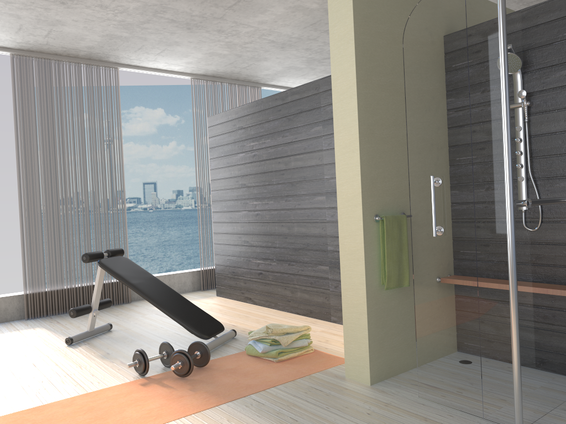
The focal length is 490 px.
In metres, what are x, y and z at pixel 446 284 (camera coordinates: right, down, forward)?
(0.80, 0.36, 2.40)

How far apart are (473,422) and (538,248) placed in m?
0.87

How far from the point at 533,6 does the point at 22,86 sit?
4.74 metres

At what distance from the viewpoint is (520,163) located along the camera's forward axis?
219 centimetres

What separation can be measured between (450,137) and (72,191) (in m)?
4.29

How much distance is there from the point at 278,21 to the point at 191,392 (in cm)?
335

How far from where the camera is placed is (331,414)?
8.01 feet

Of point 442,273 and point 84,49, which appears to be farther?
point 84,49

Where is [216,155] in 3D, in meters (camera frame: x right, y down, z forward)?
(-0.78, -0.65, 5.72)

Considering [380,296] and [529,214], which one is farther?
[380,296]

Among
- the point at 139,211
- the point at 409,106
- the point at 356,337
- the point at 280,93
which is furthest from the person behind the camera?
the point at 139,211

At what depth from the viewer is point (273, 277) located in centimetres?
495

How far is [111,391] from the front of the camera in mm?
2907

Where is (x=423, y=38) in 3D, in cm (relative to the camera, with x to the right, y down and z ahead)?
(70, -86, 244)

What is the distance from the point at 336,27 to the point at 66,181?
12.0 feet

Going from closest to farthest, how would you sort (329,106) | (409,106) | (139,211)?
1. (409,106)
2. (329,106)
3. (139,211)

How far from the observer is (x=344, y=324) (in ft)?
9.65

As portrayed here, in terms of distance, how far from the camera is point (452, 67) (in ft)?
7.62

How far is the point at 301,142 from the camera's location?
4.51 metres

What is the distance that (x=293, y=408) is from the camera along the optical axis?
254cm

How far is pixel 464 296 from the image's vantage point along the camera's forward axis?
7.66ft

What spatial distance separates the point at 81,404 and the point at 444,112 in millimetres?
2480

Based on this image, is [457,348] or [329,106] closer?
[457,348]
